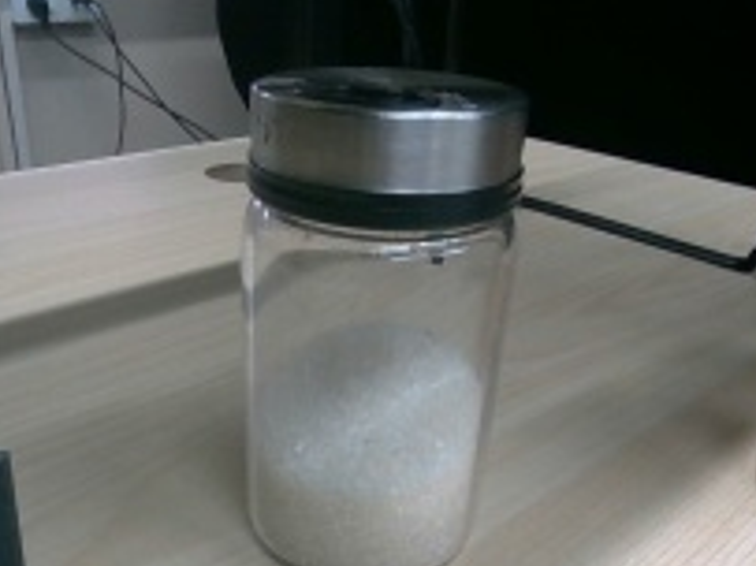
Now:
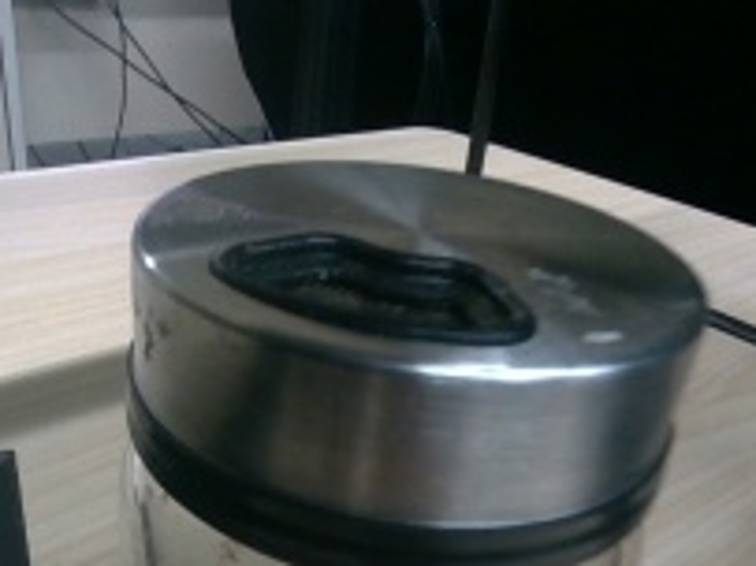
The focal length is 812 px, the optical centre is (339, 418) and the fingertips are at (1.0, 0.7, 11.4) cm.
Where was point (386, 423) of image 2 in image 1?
[376, 141]
